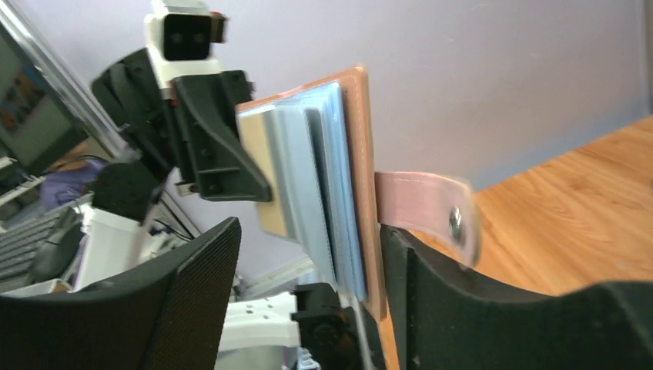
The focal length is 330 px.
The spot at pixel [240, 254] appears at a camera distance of 0.804m.
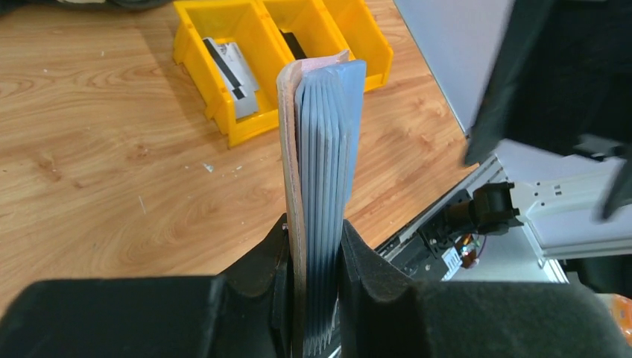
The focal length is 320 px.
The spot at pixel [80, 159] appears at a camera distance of 0.354m.
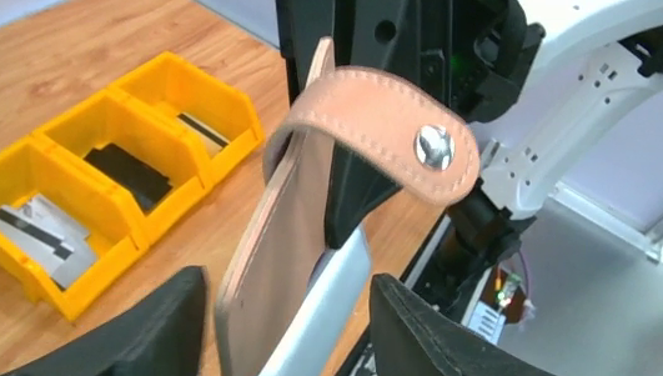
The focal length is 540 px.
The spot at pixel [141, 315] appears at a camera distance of 0.102m.
